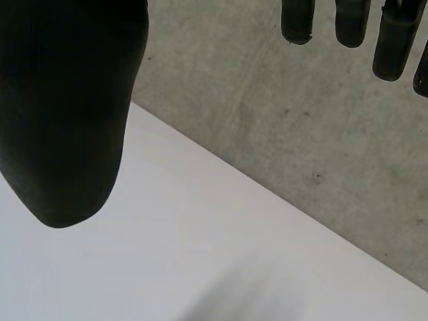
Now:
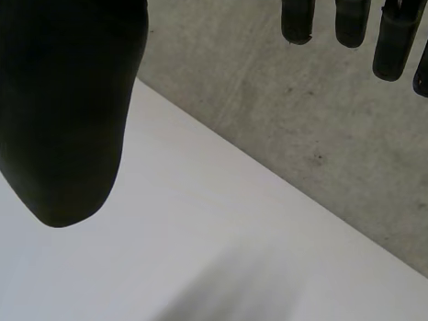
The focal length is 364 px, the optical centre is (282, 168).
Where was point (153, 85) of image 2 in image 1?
[151, 109]
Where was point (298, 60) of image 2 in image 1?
[293, 82]
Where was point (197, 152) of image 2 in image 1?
[196, 175]
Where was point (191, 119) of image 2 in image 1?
[190, 142]
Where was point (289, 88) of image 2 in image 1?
[286, 110]
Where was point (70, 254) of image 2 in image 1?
[76, 286]
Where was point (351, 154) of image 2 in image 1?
[348, 172]
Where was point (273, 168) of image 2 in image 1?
[272, 188]
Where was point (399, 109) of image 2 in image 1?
[393, 128]
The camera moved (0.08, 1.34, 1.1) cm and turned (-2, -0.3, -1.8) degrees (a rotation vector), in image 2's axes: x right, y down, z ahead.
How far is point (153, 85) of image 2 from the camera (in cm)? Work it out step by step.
Match in image 1: (151, 109)
Lens distortion: small
Corrected for the turn = (151, 109) rotated by (2, 0.3, 1.8) degrees = (154, 92)
Shift in y = 92 - 85 = 7 px, too small to triangulate
Depth by eye ≈ 75.3 cm
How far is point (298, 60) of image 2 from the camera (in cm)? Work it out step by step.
Match in image 1: (293, 82)
Lens distortion: small
Corrected for the turn = (293, 82) rotated by (2, 0.3, 1.8) degrees = (298, 69)
Shift in y = 69 - 60 = 9 px, too small to triangulate
Depth by eye ≈ 65.1 cm
